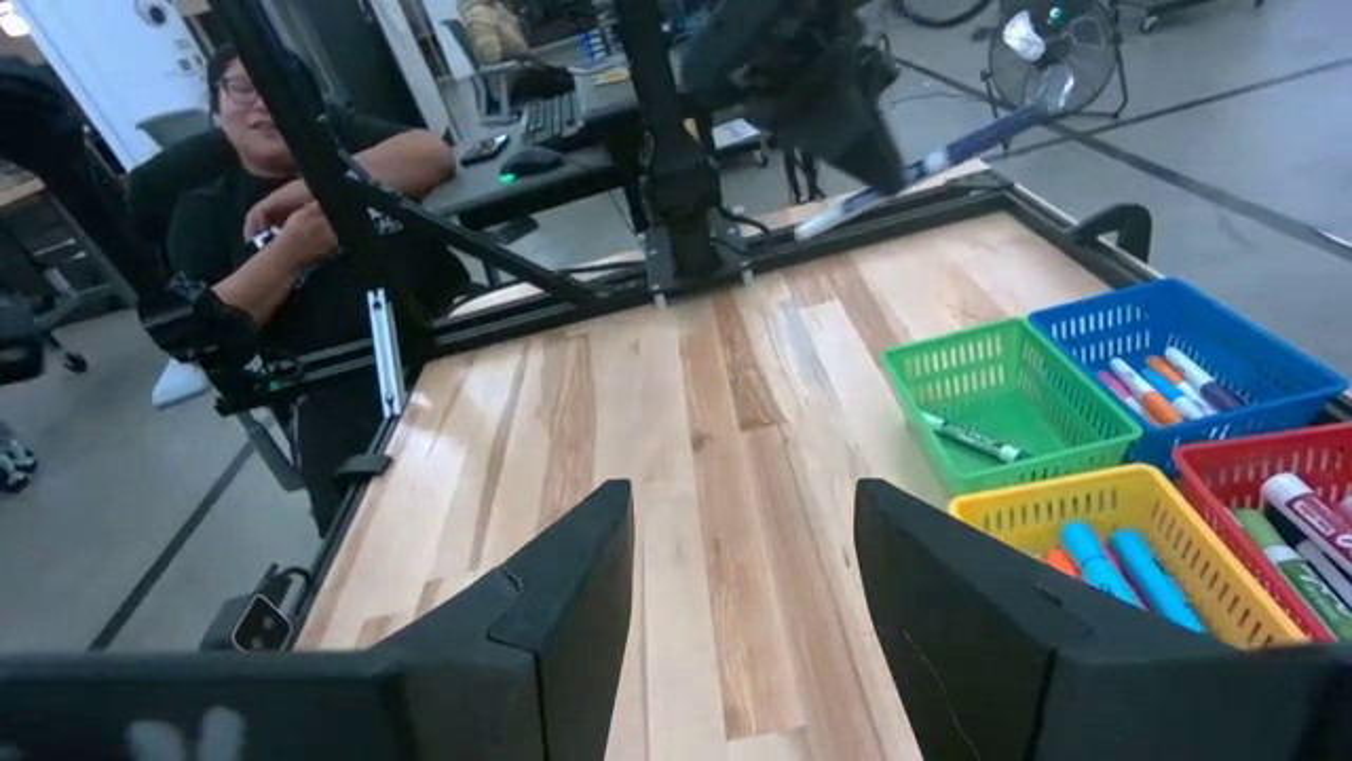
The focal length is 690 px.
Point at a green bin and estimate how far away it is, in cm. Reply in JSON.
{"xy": [987, 377], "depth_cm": 52.8}
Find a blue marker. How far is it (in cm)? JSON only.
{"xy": [1156, 584], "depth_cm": 34.6}
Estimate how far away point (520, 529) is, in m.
0.547
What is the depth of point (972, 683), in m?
0.070
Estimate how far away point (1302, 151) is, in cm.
239.1
